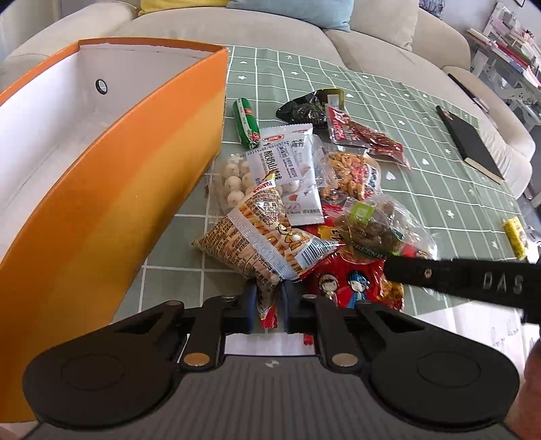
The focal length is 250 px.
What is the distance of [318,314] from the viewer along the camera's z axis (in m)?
0.087

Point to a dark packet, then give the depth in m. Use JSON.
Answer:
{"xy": [304, 110], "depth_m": 0.283}

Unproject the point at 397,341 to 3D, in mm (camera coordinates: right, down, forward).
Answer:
(38, 34, 63)

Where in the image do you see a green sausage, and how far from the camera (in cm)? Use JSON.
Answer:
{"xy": [246, 123], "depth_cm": 25.6}

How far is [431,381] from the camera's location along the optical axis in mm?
44

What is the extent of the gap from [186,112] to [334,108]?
218 millimetres

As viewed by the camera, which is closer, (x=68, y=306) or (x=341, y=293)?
(x=68, y=306)

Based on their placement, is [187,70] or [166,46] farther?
[166,46]

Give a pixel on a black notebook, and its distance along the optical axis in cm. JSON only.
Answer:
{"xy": [470, 142], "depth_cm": 40.7}

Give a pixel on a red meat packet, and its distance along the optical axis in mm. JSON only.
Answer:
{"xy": [365, 136], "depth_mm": 280}

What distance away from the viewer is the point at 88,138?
0.235 meters

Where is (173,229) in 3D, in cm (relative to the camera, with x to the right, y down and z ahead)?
(-8.2, 0.3, 20.1)

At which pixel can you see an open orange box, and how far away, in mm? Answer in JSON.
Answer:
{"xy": [112, 189], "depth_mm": 112}

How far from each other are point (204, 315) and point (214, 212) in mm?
143

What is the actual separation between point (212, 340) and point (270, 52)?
1.802ft

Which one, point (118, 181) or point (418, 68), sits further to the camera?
point (418, 68)

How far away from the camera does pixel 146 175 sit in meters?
0.140

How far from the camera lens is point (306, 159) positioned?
0.772ft

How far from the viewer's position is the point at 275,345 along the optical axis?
0.553 ft

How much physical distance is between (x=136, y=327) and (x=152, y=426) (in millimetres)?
48

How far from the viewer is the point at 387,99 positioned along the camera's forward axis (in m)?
0.425

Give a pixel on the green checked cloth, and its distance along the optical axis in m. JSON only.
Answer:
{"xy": [439, 142], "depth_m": 0.381}

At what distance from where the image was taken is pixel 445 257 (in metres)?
0.240
